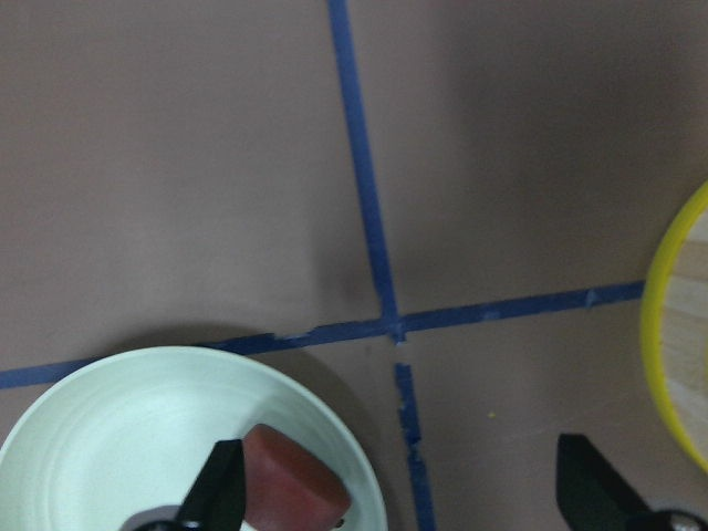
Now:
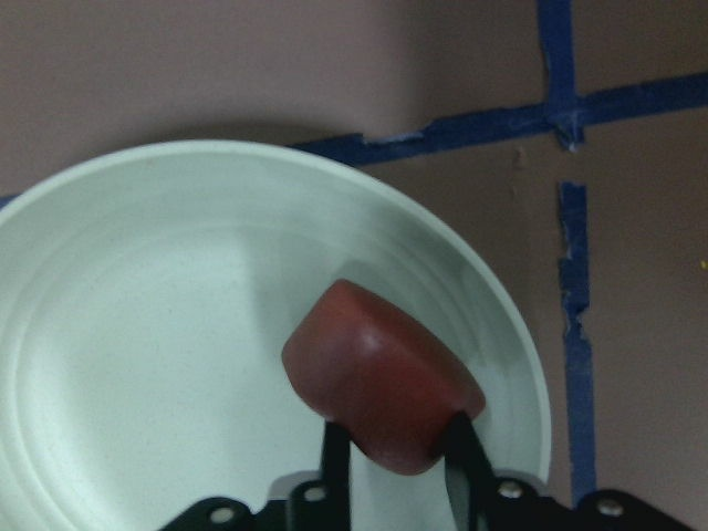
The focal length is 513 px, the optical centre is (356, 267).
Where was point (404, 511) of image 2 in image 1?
out of view
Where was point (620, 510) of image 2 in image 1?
on the gripper
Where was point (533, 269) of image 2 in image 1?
[382, 415]
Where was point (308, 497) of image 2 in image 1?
on the gripper
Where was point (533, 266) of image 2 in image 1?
[382, 413]
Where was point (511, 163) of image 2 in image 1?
[363, 348]
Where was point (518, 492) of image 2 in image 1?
on the gripper
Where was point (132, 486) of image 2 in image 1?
out of view
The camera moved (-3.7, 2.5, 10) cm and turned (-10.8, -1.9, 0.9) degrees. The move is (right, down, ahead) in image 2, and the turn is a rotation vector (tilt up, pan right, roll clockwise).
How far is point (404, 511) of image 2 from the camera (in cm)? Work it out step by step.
Match in image 1: out of view, so can't triangulate
Depth: about 19.1 cm
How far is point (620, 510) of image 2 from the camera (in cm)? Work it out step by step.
Match in image 1: it moves with the camera, so can't triangulate
Depth: about 10.3 cm
